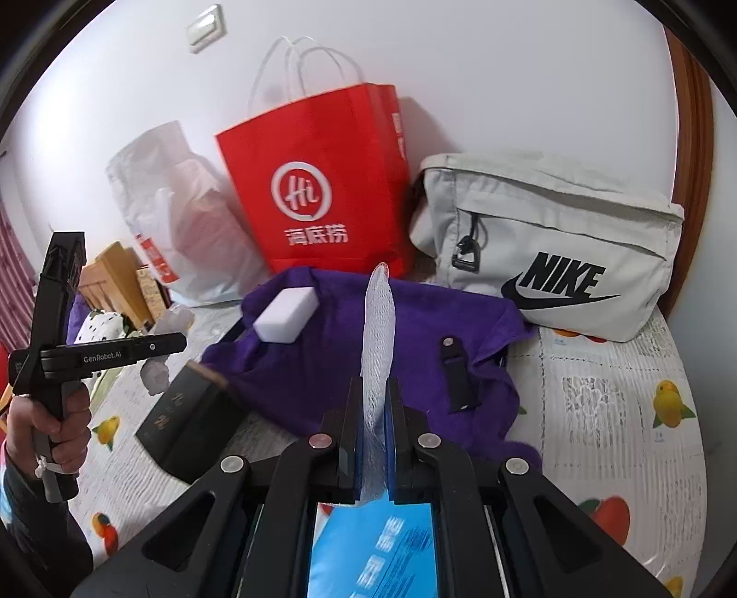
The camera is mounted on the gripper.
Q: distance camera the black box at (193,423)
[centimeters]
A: 21.5 cm
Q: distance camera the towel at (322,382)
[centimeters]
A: 29.7 cm
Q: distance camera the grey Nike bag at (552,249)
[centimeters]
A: 23.8 cm
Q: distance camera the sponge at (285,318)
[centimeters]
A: 32.4 cm
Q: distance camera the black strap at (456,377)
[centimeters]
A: 27.0 cm
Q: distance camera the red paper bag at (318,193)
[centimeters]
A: 32.5 cm
